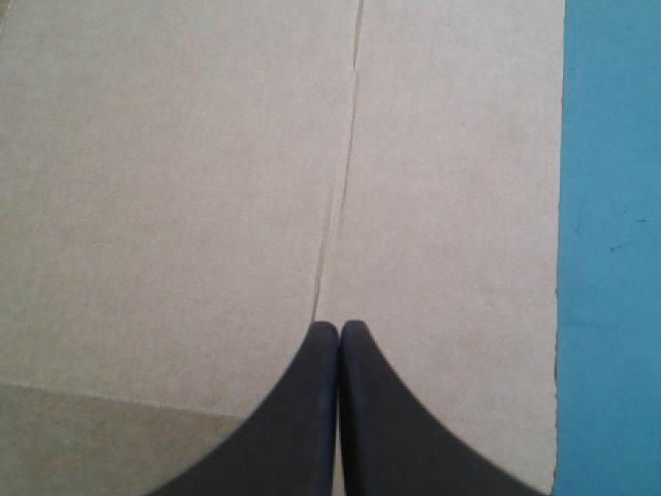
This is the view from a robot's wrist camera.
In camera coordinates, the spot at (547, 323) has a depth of 0.218 m.
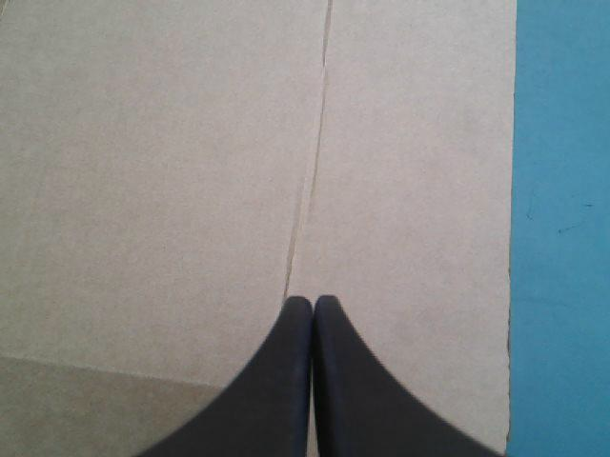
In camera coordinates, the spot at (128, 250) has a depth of 0.235 m.
